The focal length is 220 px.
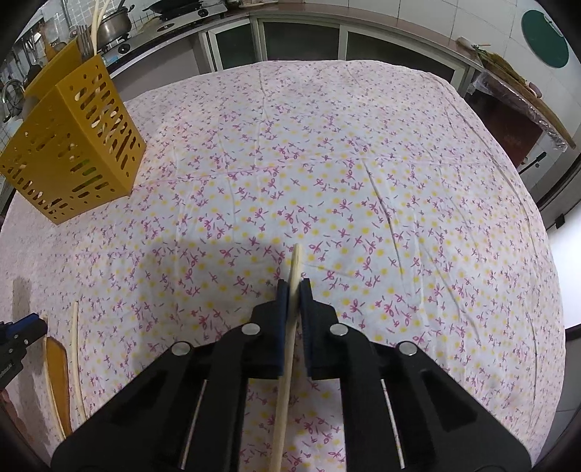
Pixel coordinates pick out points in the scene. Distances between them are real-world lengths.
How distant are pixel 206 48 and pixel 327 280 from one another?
1.150 m

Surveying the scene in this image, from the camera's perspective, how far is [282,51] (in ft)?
3.021

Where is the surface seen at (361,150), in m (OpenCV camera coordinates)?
(0.057, -0.066, 0.168)

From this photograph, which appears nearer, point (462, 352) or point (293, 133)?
point (462, 352)

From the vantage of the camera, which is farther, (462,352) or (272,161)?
(272,161)

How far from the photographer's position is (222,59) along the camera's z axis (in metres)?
0.856

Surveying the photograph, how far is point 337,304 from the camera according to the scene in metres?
0.119

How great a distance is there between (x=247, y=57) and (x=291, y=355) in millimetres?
1365

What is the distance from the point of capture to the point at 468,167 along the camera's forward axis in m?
0.160

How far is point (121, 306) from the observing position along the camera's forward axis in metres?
0.122

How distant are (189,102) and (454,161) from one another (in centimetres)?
30.7

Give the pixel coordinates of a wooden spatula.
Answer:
[58, 370]

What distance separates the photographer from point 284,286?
0.116 metres

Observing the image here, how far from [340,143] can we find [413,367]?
167 millimetres

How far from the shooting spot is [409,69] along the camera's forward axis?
10.34 inches

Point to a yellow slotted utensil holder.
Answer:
(73, 145)

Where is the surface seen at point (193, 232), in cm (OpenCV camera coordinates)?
(-6.7, 0.0, 14.5)

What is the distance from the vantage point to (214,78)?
253 mm

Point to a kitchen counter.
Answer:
(315,13)

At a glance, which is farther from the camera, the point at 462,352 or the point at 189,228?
the point at 189,228
